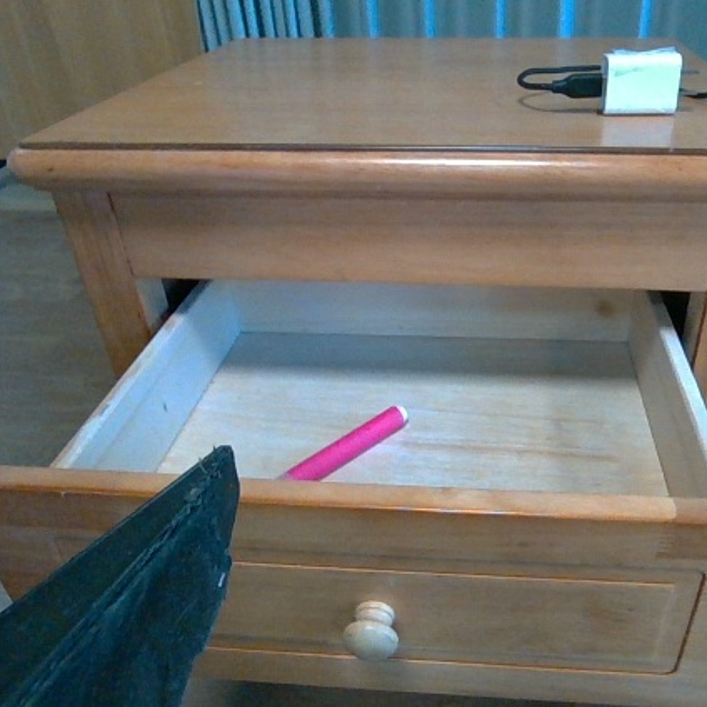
claw alignment to the open drawer located at (x=412, y=529) ... Left by 0.022 meters; down by 0.145 meters
jaw tip to the pink marker located at (x=347, y=444) distance ... 0.352 meters
the white charger block located at (x=642, y=82) L-R distance from jaws ... Right by 0.118 meters
